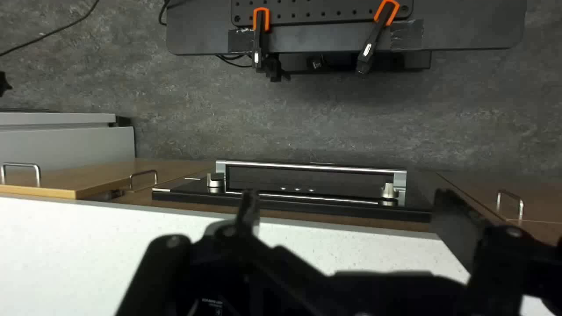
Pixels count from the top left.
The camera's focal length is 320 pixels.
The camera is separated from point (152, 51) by 1.52 metres.
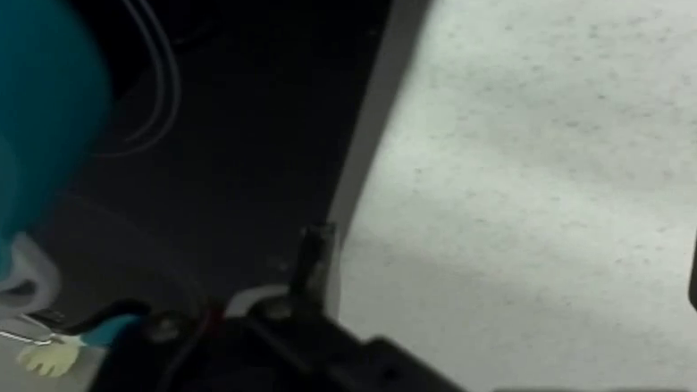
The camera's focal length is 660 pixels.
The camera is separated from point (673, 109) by 0.20 metres.
